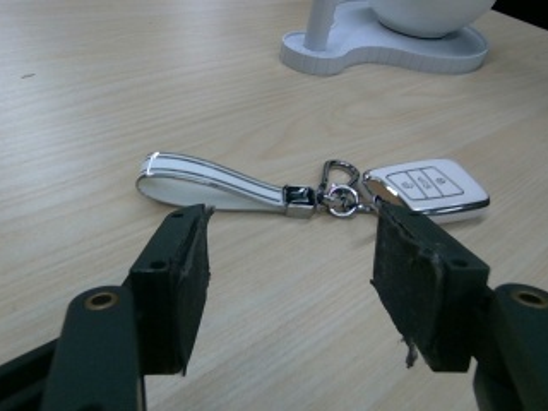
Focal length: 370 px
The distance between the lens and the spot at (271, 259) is 17.4 centimetres.
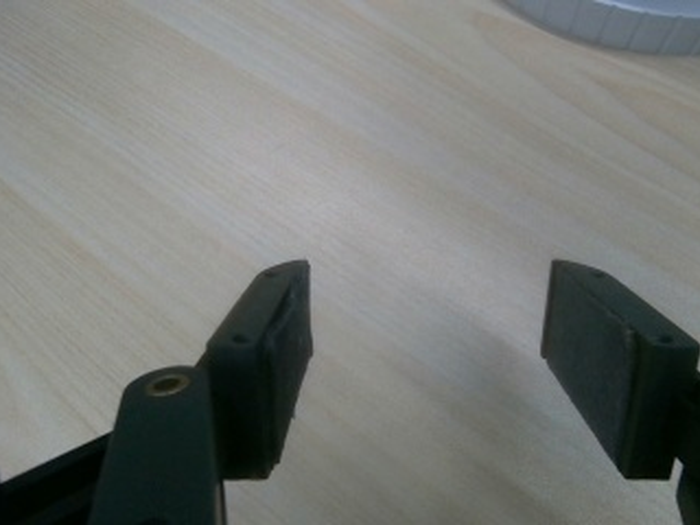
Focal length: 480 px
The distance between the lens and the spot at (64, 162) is 17.2 centimetres.
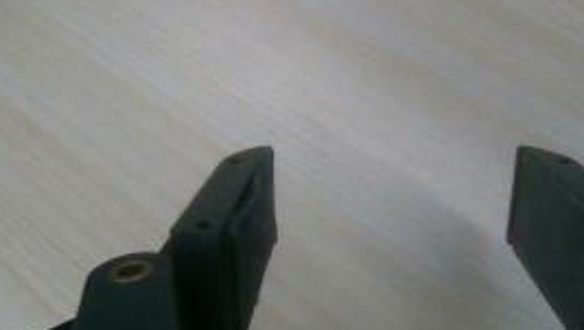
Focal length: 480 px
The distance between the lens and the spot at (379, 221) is 13.3 centimetres.
